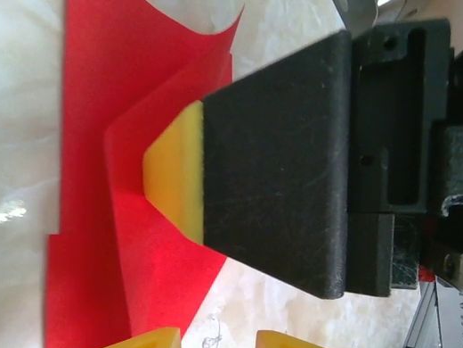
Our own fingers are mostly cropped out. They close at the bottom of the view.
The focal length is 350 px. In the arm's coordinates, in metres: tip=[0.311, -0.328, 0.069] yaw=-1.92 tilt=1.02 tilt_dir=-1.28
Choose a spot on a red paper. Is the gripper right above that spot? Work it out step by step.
Red paper: pixel (126, 277)
Spot straight below the gripper: (104, 319)
Gap right in the image: about 0.009 m
Gap up in the image: about 0.015 m
Image right, in the arm's axes = (cos(yaw), sin(yaw)) = (cos(-1.92), sin(-1.92)) = (-0.342, -0.940)
Image up, in the arm's axes = (-sin(yaw), cos(yaw)) = (0.940, -0.342)
Move = gap right * image right + gap up * image up = 0.009 * (-0.342, -0.940) + 0.015 * (0.940, -0.342) = (0.011, -0.014) m
Target = tip + move = (0.311, -0.328) + (0.011, -0.014) = (0.322, -0.342) m
Distance to move = sqrt(0.011^2 + (-0.014)^2) = 0.018 m
Lined up (within 0.02 m)? 0.018 < 0.02, so yes
